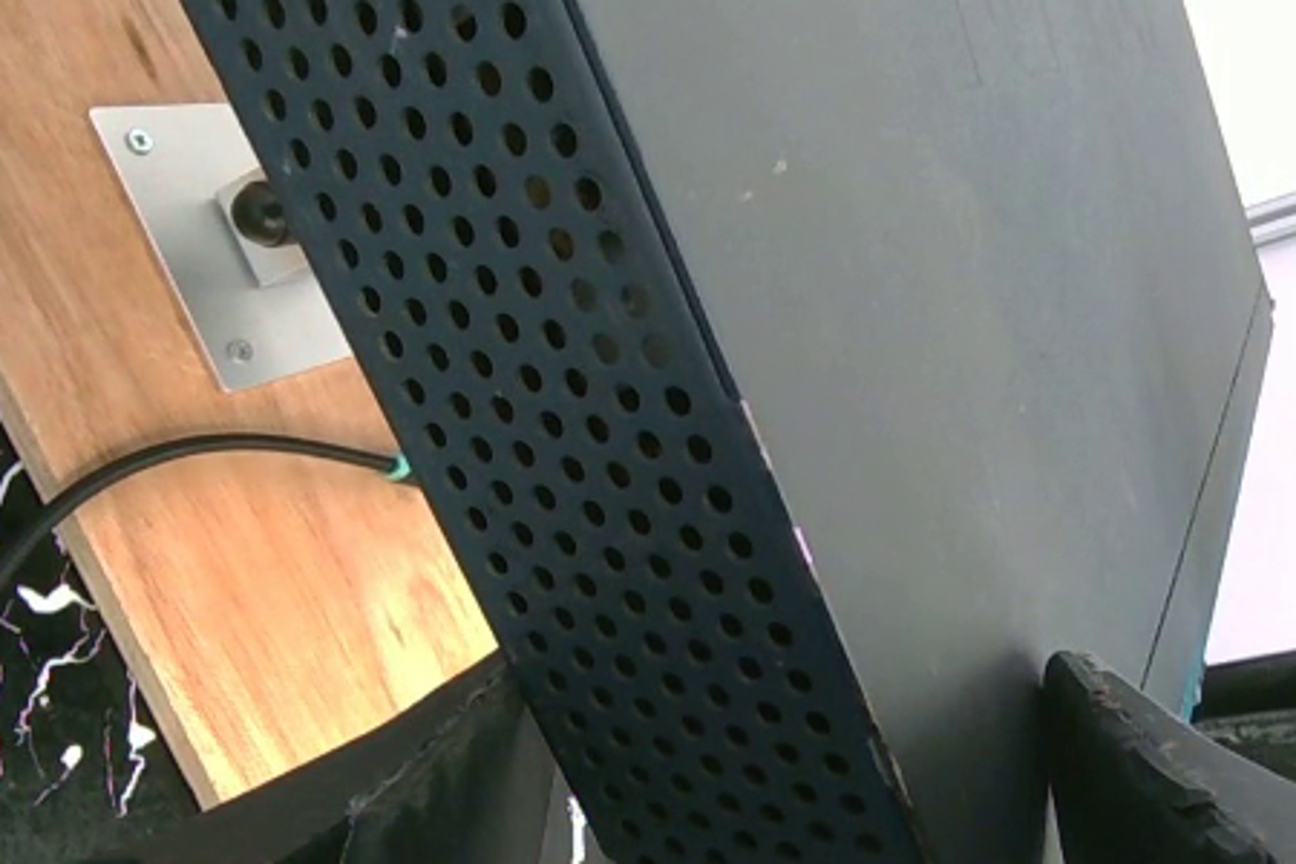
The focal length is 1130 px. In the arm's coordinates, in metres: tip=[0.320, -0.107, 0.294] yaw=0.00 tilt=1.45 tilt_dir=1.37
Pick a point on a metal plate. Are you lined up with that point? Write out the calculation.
Metal plate: pixel (171, 154)
Spot straight below the gripper: (805, 683)
Error right in the picture ≈ 0.005 m (measured in the arm's xy plane; from this camera angle, the point appears left of the landing spot)
Error up in the picture ≈ 0.241 m
Picture right, in the arm's axes = (cos(yaw), sin(yaw)) = (cos(0.00), sin(0.00)) = (1.000, 0.000)
Picture up, in the arm's axes = (-sin(yaw), cos(yaw)) = (0.000, 1.000)
Move = error right × picture right + error up × picture up = 0.005 × (1.000, 0.000) + 0.241 × (0.000, 1.000) = (0.005, 0.241) m
Target = tip + move = (0.320, -0.107) + (0.005, 0.241) = (0.325, 0.134) m
Distance to move = √(0.005² + 0.241²) = 0.241 m
Lined up (within 0.02 m)? 0.241 ≥ 0.02, so no
